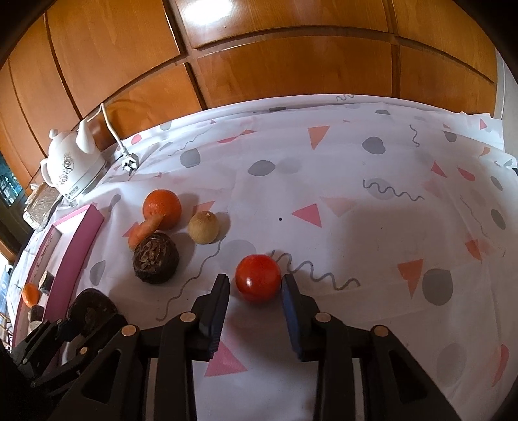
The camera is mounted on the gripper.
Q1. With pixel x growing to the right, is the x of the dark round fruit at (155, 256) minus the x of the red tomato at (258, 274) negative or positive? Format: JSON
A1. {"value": "negative"}

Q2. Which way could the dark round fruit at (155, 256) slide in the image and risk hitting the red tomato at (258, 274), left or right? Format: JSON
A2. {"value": "right"}

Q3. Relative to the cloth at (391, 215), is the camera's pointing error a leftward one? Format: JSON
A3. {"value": "yes"}

